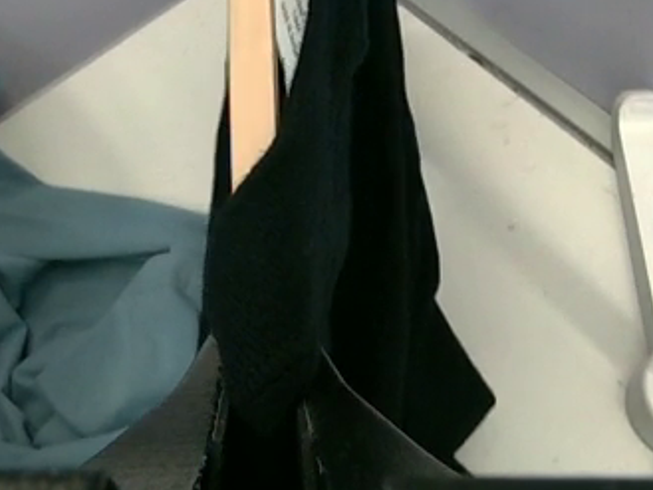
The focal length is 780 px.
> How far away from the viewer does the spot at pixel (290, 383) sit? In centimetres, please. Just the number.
10.6
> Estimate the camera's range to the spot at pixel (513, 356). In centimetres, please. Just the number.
43.4
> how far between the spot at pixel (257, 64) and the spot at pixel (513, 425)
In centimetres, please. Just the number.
34.2
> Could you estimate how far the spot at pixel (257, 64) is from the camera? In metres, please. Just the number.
0.115
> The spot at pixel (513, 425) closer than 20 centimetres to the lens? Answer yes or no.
no
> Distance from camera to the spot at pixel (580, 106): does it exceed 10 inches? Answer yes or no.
yes
